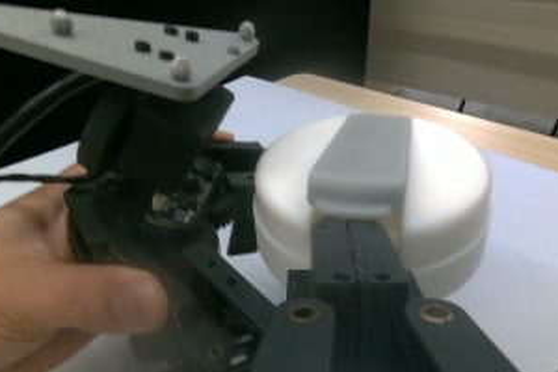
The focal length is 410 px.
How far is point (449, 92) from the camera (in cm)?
145.6
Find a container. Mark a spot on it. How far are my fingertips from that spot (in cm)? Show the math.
Where the fingertips would meet: at (340, 246), depth ~ 11.2 cm
Container: at (445, 203), depth ~ 11.6 cm
Ahead = object depth - fingertip depth = 11.6 - 11.2 = 0.4 cm
Right of the fingertips ~ 3.1 cm
Down from the fingertips ~ -1.2 cm
Total distance = sqrt(ahead**2 + right**2 + down**2) = sqrt(0.4**2 + 3.1**2 + (-1.2)**2) = 3.3 cm
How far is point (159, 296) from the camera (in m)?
0.117
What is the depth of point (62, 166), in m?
0.399
